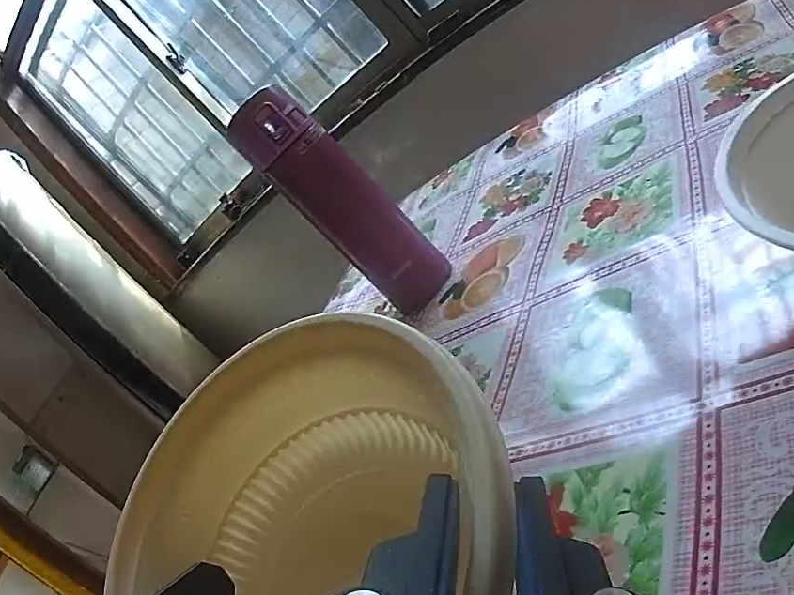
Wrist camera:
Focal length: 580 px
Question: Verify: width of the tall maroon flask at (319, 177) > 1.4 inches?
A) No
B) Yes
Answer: B

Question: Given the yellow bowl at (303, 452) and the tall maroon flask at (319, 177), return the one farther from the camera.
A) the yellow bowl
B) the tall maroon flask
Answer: B

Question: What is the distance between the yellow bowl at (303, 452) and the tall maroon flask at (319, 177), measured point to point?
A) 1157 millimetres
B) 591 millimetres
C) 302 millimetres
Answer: C

